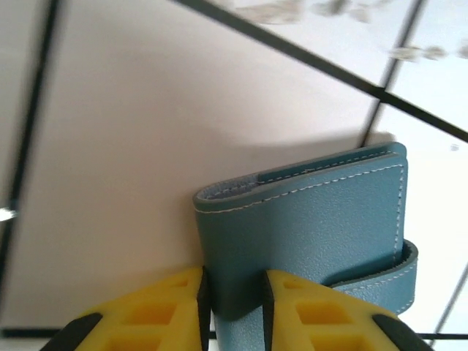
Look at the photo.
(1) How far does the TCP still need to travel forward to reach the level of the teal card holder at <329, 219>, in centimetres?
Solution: The axial distance from the jaws to the teal card holder at <329, 219> is 0.8 centimetres.
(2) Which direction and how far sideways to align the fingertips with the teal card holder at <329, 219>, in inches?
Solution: The side-to-side move that centers the gripper on the teal card holder at <329, 219> is 1.2 inches to the right.
